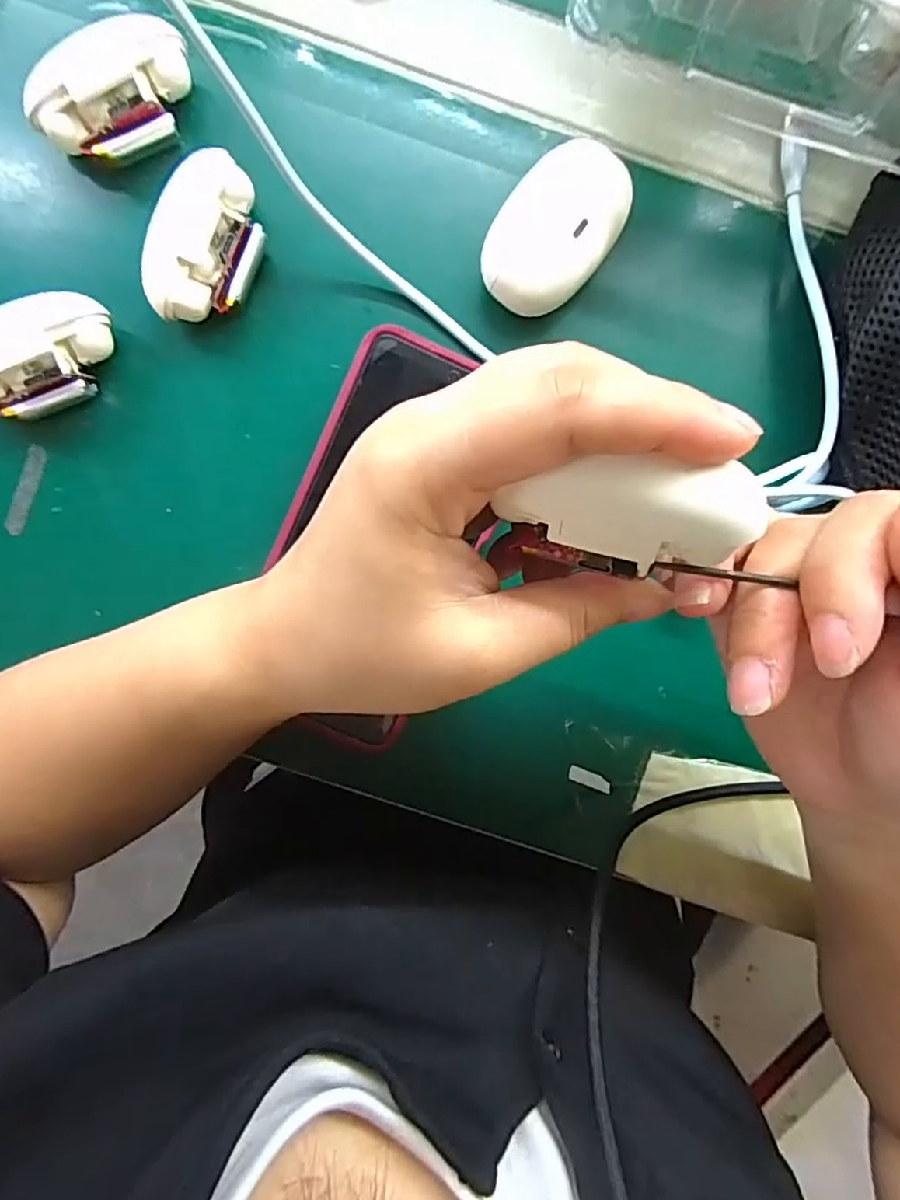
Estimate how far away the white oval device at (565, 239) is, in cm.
25.0
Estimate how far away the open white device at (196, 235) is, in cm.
24.9
